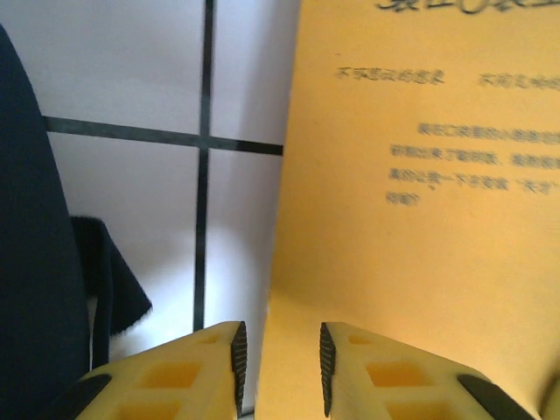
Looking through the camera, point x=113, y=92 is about 101 mm away.
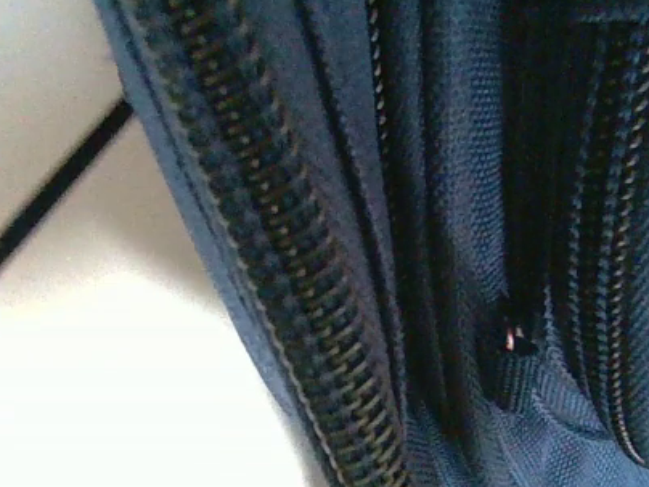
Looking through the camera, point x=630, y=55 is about 73 mm away.
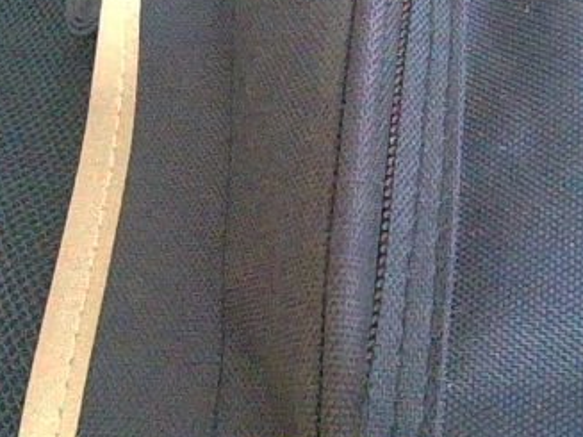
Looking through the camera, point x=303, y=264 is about 95 mm away.
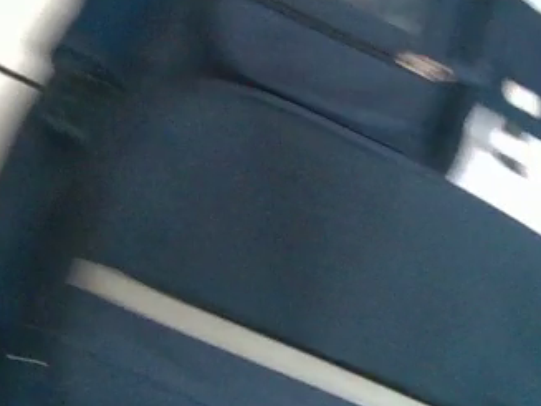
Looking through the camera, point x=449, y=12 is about 348 mm away.
